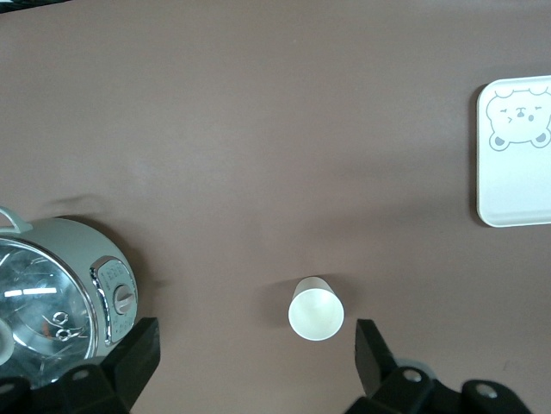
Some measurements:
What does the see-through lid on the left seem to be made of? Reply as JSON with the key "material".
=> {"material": "glass"}
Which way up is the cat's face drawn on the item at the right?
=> It's a bear face, upside down.
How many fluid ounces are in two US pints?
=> 32 fluid ounces
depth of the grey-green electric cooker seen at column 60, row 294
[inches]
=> 18.8
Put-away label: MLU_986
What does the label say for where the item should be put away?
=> MLU_986
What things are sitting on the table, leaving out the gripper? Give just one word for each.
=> cooker, cup, tray
